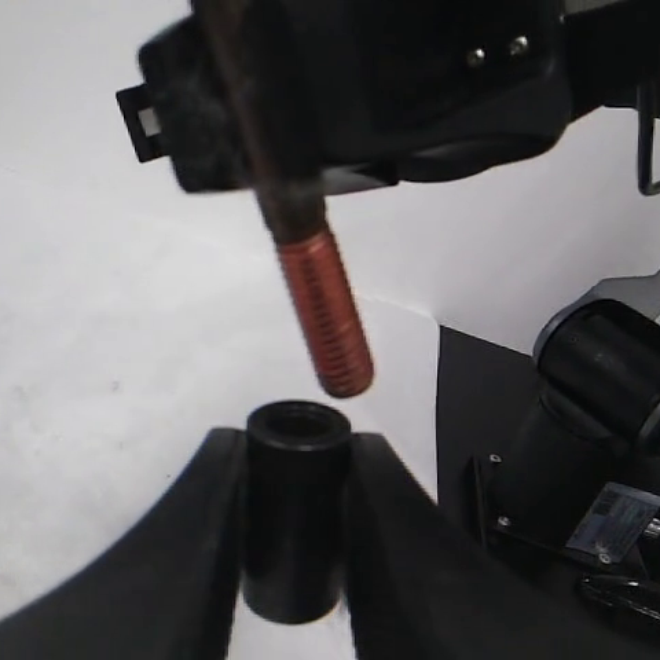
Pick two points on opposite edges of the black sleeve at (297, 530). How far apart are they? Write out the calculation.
Physical span ~ 3.6 cm
Endpoints: (295, 625), (300, 401)
Span in pixels = sqrt((300 - 295)**2 + (625 - 401)**2) = 224 px
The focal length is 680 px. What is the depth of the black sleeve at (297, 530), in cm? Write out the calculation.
Depth = focal length * physical span / span in pixels = 680 * 3.6 / 224 = 10.9 cm
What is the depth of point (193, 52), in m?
0.08
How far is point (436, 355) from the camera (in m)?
0.67
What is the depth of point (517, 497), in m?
0.46
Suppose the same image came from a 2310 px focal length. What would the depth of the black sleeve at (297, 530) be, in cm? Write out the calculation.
Depth = focal length * physical span / span in pixels = 2310 * 3.6 / 224 = 37.1 cm
